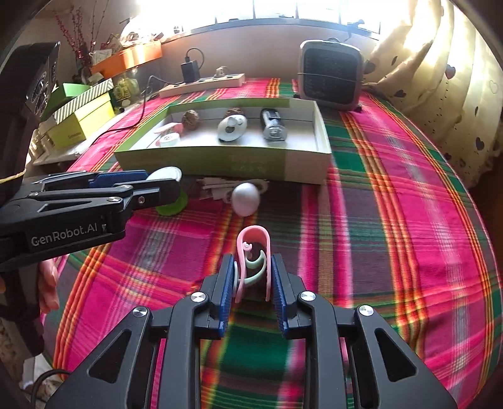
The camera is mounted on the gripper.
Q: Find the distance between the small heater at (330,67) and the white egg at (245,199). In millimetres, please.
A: ~290 mm.
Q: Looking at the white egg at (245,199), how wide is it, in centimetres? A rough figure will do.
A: ~2 cm.
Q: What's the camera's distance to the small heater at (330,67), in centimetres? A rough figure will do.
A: ~24 cm.
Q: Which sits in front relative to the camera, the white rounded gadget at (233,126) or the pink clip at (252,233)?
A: The pink clip.
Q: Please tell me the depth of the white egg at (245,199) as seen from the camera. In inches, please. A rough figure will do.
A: ~6 in.
